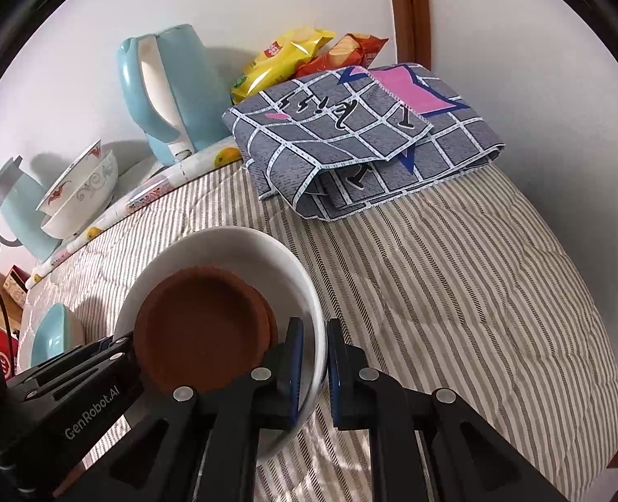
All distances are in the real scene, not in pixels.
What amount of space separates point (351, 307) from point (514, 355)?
13.0 cm

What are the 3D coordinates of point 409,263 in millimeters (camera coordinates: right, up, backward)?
(76, -9, -179)

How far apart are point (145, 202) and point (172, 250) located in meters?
0.220

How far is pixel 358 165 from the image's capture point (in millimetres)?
223

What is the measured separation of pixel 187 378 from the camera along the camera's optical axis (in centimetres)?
10.2

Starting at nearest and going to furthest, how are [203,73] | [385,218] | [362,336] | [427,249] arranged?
[362,336]
[427,249]
[385,218]
[203,73]

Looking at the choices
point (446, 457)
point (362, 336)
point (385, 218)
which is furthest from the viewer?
point (385, 218)

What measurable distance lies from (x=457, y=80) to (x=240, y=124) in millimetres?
402

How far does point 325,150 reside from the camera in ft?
0.611

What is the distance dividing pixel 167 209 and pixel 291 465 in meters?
0.299

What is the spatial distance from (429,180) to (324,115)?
0.126 metres

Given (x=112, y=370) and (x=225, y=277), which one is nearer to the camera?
(x=112, y=370)

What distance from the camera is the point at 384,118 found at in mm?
229

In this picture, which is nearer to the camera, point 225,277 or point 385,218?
point 225,277

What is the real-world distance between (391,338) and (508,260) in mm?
123

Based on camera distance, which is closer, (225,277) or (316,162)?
(225,277)

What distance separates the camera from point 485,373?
0.121 metres

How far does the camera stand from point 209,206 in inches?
10.19

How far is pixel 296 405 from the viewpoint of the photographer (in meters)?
0.069

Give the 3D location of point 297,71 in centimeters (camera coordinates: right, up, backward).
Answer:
(-1.8, 26.2, -29.8)

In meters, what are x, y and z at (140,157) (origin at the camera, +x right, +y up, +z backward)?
(-0.349, 0.198, -0.408)

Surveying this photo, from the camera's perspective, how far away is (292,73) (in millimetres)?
298

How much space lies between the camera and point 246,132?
8.50 inches
